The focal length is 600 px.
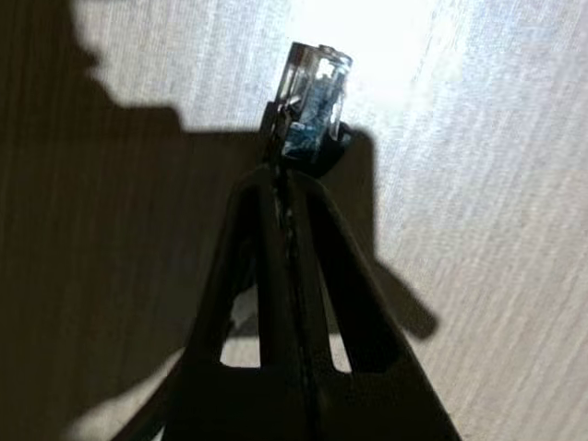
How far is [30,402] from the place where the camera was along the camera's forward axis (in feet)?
0.55

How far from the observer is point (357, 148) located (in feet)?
0.50

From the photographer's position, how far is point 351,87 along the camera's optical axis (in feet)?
0.49

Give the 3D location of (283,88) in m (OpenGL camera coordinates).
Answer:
(-0.003, 0.032, -0.145)

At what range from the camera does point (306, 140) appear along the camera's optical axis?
0.15 metres

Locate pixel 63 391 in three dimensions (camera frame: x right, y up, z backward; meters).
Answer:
(-0.067, -0.050, -0.168)

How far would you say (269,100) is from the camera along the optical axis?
0.15 meters

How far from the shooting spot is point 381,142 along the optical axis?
152mm

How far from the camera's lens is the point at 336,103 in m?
0.15

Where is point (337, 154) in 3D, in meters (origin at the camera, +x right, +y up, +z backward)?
(0.010, 0.016, -0.149)

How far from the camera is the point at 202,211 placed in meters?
0.15

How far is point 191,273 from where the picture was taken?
16.0 cm
